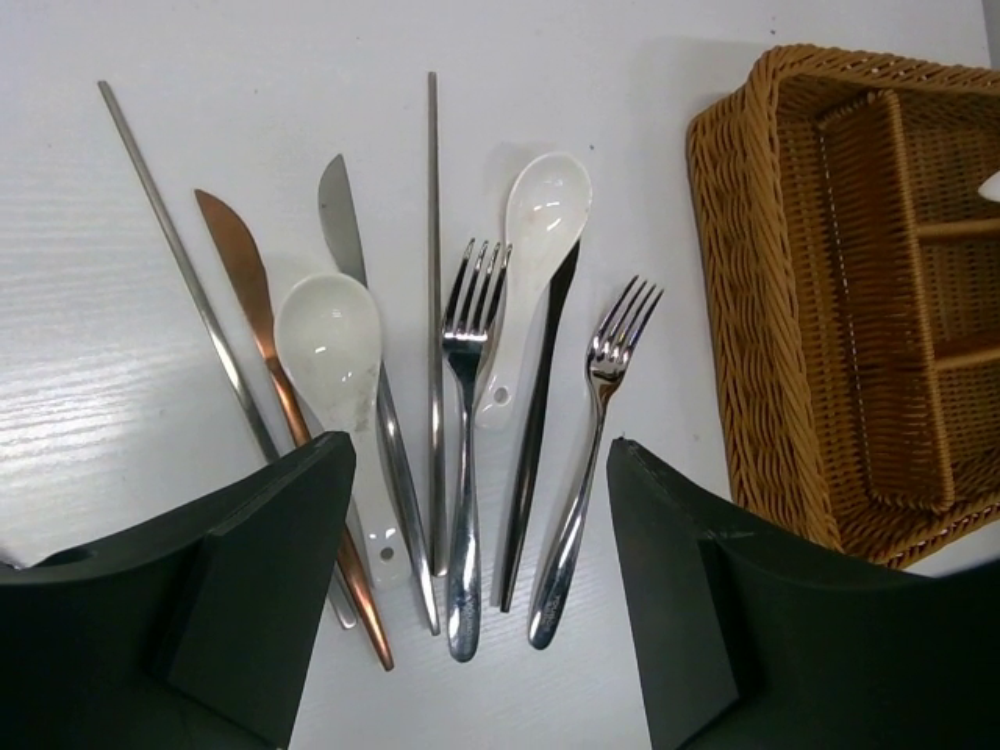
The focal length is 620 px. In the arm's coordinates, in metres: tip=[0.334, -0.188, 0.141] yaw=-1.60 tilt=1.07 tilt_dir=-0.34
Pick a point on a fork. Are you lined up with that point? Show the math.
Fork: at (474, 303)
Spot straight below the gripper: (343, 446)
Offset right in the image ≈ 0.058 m
Offset up in the image ≈ 0.068 m
Image right, in the arm's axes = (cos(yaw), sin(yaw)) = (cos(-1.60), sin(-1.60)) = (-0.029, -1.000)
Image up, in the arm's axes = (-sin(yaw), cos(yaw)) = (1.000, -0.029)
Move = offset right · image right + offset up · image up = 0.058 · (-0.029, -1.000) + 0.068 · (1.000, -0.029) = (0.066, -0.060) m
New position = tip + move = (0.334, -0.188) + (0.066, -0.060) = (0.400, -0.248) m
Distance to move = √(0.066² + (-0.060)²) = 0.089 m
Lined up (within 0.02 m)? 0.089 ≥ 0.02, so no
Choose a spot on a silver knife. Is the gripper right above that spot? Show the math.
Silver knife: at (338, 217)
Spot straight below the gripper: (343, 446)
Offset right in the image ≈ -0.007 m
Offset up in the image ≈ 0.098 m
Image right, in the arm's axes = (cos(yaw), sin(yaw)) = (cos(-1.60), sin(-1.60)) = (-0.029, -1.000)
Image up, in the arm's axes = (-sin(yaw), cos(yaw)) = (1.000, -0.029)
Move = offset right · image right + offset up · image up = -0.007 · (-0.029, -1.000) + 0.098 · (1.000, -0.029) = (0.098, 0.004) m
New position = tip + move = (0.334, -0.188) + (0.098, 0.004) = (0.432, -0.184) m
Distance to move = √(0.098² + 0.004²) = 0.098 m
Lined up (within 0.02 m)? 0.098 ≥ 0.02, so no
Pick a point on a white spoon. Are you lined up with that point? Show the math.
White spoon: at (550, 199)
Spot straight below the gripper: (343, 446)
Offset right in the image ≈ 0.092 m
Offset up in the image ≈ 0.120 m
Image right, in the arm's axes = (cos(yaw), sin(yaw)) = (cos(-1.60), sin(-1.60)) = (-0.029, -1.000)
Image up, in the arm's axes = (-sin(yaw), cos(yaw)) = (1.000, -0.029)
Move = offset right · image right + offset up · image up = 0.092 · (-0.029, -1.000) + 0.120 · (1.000, -0.029) = (0.117, -0.095) m
New position = tip + move = (0.334, -0.188) + (0.117, -0.095) = (0.451, -0.283) m
Distance to move = √(0.117² + (-0.095)²) = 0.151 m
Lined up (within 0.02 m)? 0.151 ≥ 0.02, so no
